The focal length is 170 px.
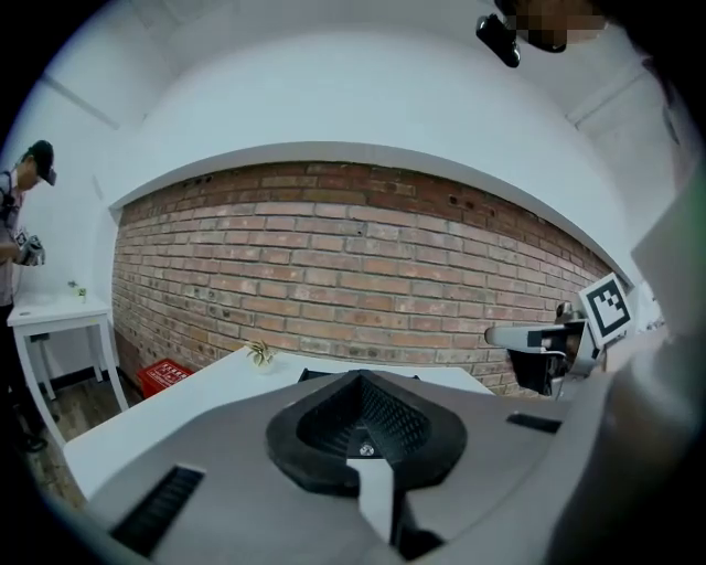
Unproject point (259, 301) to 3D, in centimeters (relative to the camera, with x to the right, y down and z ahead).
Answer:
(-34.0, 6.5, 54.0)

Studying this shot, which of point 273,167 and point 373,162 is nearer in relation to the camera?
point 373,162

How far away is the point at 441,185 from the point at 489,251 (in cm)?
31.0

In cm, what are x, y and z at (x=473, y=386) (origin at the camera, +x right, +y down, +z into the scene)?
(35.3, 31.0, 38.9)

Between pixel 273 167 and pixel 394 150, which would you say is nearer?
pixel 394 150

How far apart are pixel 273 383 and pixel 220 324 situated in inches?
15.25

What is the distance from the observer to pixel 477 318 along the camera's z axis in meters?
0.533

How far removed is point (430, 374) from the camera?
0.481 meters

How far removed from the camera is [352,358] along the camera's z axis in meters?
0.536

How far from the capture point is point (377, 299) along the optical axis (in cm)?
53.7

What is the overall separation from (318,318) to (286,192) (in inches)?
18.52

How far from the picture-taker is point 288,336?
53.8 cm

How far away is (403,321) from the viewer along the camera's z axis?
21.10 inches

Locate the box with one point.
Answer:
(318, 374)

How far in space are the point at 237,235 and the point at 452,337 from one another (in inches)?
34.70

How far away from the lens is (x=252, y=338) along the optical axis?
538 mm

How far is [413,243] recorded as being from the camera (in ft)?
1.767
